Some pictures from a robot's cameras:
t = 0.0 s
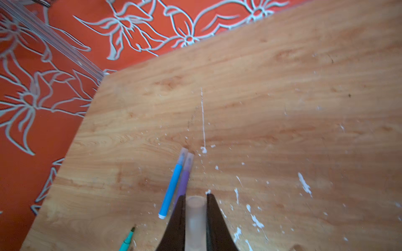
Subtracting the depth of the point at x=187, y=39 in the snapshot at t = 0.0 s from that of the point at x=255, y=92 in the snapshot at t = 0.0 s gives -8.2 in.
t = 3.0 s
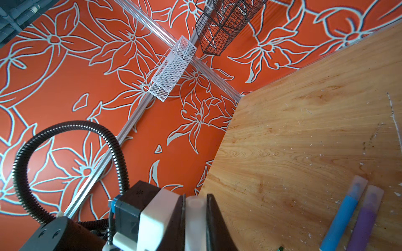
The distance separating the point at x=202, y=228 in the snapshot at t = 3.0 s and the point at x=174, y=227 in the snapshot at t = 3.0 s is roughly 0.5 in.
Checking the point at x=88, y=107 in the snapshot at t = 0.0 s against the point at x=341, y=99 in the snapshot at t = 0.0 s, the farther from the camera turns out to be the point at x=88, y=107 in the snapshot at t = 0.0 s.
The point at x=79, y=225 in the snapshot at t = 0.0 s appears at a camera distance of 14.1 in.
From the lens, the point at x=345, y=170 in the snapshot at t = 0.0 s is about 7.9 in away.
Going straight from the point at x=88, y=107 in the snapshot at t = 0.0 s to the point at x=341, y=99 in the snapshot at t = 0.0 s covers 34.1 in.
